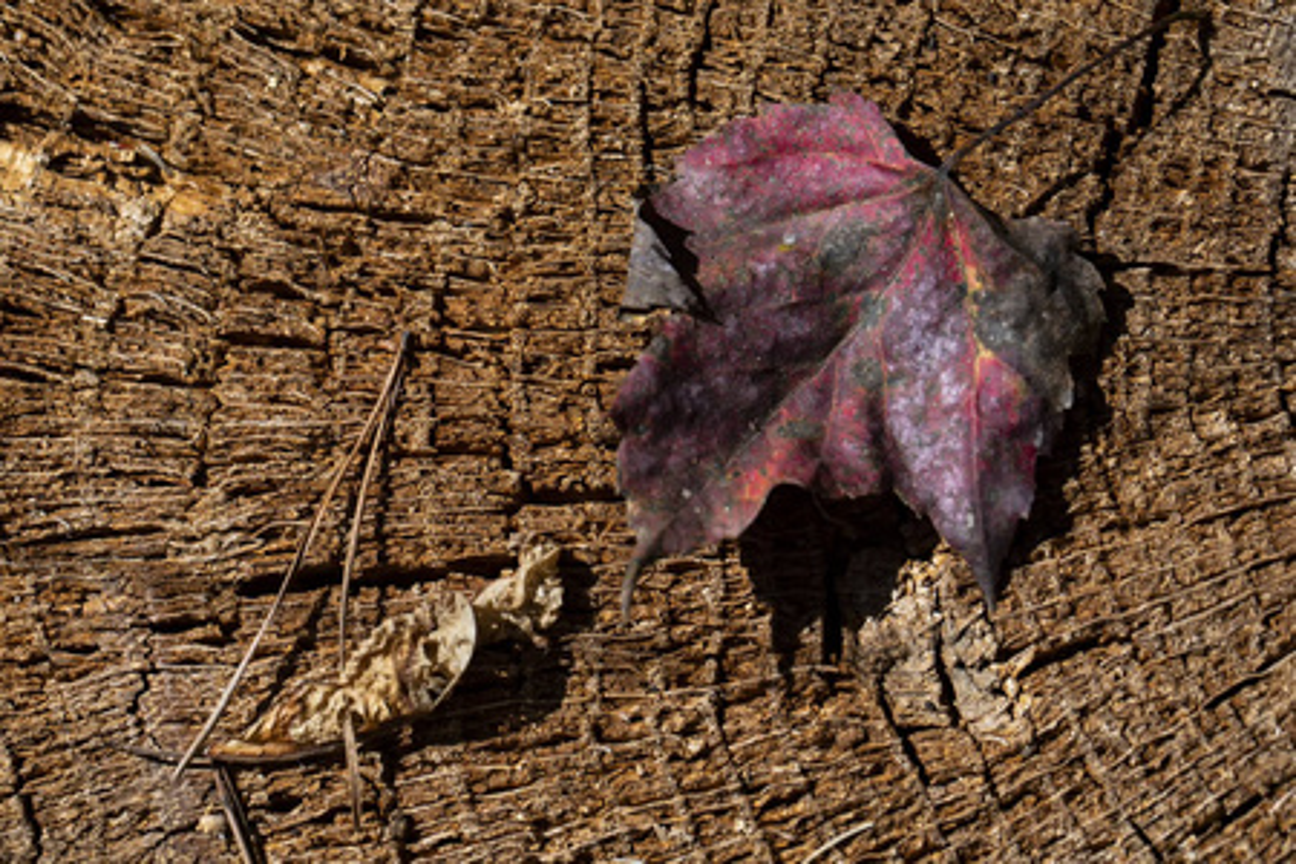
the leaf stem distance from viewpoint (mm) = 227
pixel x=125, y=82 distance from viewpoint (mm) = 211
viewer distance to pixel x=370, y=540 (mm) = 215
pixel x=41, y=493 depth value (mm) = 204
